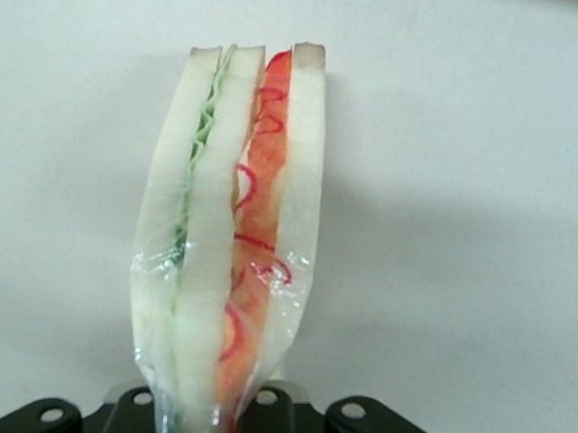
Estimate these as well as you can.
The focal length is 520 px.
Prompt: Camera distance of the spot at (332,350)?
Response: ~24.0cm.

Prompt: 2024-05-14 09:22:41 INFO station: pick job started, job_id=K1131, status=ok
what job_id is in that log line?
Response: K1131

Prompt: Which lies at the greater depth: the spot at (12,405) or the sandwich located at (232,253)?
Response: The spot at (12,405).

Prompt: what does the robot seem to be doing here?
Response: It seems to be grasping or holding a wrapped sandwich.

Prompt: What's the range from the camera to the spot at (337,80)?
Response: ~21.1cm.

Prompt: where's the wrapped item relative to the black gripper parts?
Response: Its lower end is between the two black gripper fingers at the bottom of the view.

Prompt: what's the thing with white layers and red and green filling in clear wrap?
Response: a sandwich

